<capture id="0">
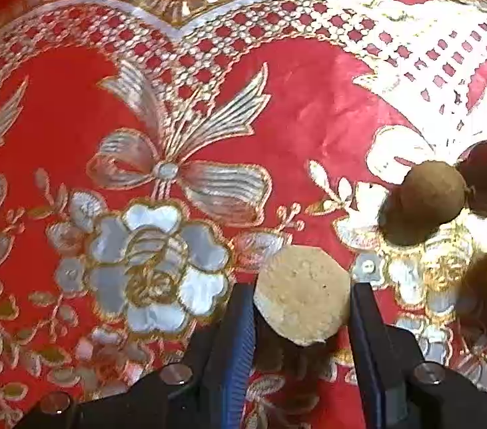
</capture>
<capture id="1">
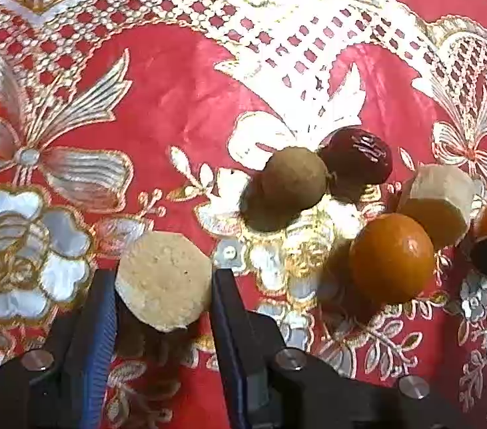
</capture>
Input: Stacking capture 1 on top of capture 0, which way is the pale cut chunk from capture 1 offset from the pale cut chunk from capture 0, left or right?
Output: Left
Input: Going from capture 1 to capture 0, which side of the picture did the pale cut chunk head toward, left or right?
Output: Right
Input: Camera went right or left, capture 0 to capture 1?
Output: Right
